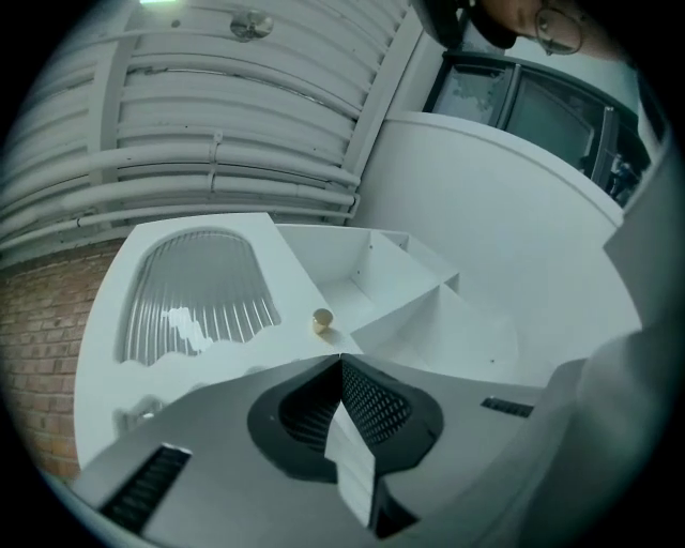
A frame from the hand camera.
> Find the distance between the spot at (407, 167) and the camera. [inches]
41.4 inches
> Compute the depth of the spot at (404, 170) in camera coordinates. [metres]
1.079 metres
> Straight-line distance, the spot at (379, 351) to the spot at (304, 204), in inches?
41.6 inches
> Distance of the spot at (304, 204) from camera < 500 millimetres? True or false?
false
